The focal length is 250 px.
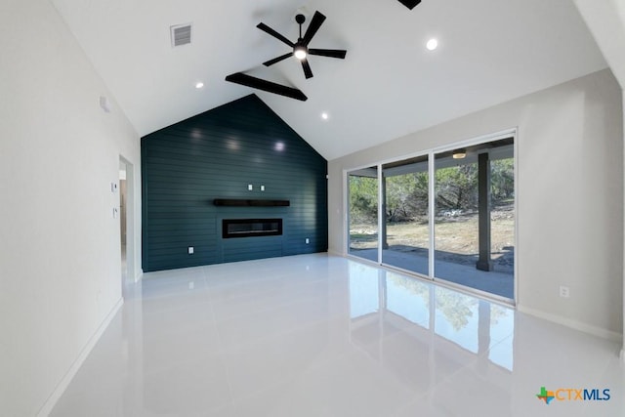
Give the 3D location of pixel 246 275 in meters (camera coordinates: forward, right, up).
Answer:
(4.77, -1.28, -1.31)

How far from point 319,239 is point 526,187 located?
4959mm

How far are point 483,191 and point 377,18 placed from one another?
2.95 m

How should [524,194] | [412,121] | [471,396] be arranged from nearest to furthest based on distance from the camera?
[471,396]
[524,194]
[412,121]

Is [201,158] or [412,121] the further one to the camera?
[201,158]

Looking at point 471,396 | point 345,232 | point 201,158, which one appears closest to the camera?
point 471,396

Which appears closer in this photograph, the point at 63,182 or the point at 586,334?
the point at 63,182

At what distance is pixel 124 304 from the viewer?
338 centimetres

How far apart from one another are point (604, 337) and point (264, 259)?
562 cm

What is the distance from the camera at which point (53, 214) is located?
1.75 m

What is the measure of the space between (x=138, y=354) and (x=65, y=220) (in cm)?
130

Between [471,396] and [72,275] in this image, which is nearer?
[471,396]

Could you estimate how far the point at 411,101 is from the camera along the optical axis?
3965 millimetres

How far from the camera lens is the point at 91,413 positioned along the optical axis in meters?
1.56

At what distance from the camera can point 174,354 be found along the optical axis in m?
2.22

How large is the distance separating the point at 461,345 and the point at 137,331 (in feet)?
10.8

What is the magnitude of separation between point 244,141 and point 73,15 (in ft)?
13.7

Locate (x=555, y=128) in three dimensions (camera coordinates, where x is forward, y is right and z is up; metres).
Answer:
(2.80, 2.75, 0.91)

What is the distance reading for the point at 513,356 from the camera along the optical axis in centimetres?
213

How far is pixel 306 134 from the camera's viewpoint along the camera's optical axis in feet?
21.6

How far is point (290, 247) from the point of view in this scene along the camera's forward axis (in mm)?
6691

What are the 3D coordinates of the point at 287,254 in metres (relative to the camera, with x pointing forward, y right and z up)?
(6.64, -0.67, -1.24)

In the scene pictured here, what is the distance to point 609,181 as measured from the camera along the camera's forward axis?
2.45m
